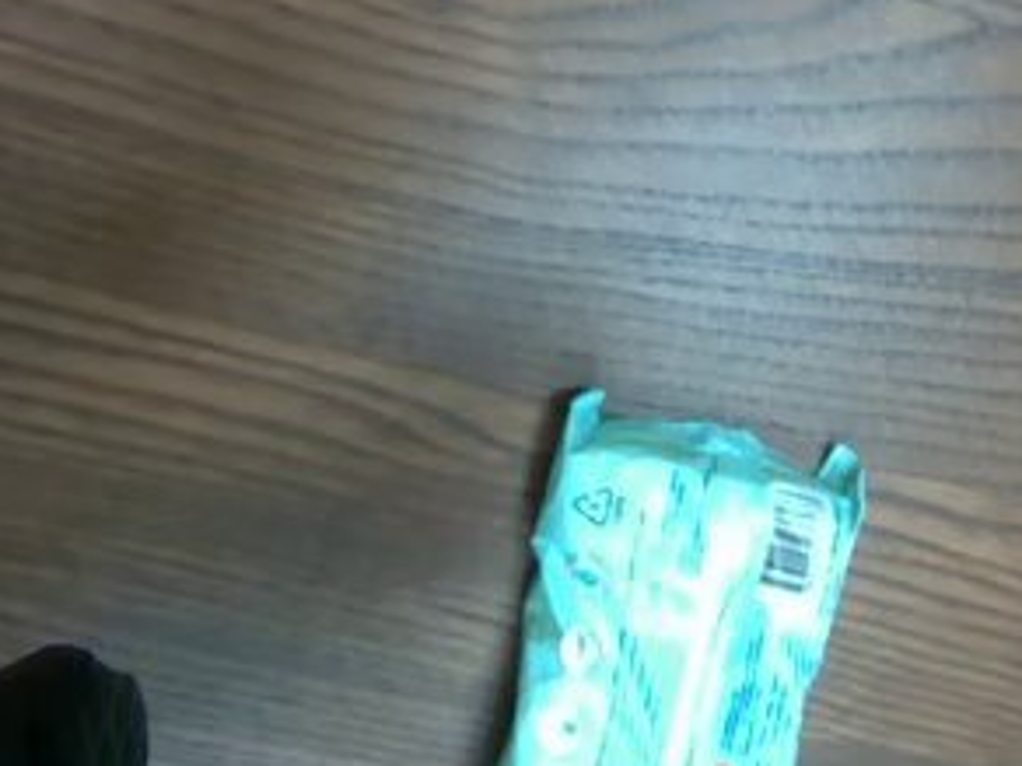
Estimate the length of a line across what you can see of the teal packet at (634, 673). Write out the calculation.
Actual size ≈ 6.8 cm
Opposite edges: (524, 649), (804, 712)
Size in pixels = √((804 − 524)² + (712 − 649)²) = 287 px
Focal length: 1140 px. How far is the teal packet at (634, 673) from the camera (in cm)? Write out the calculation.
Depth = focal length × actual size ÷ size in pixels = 1140 × 6.8 ÷ 287 = 27.0 cm
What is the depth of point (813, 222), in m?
0.292
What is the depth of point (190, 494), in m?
0.270
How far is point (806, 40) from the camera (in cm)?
28.8
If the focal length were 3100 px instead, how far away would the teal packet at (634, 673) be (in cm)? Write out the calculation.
Depth = focal length × actual size ÷ size in pixels = 3100 × 6.8 ÷ 287 = 73.4 cm
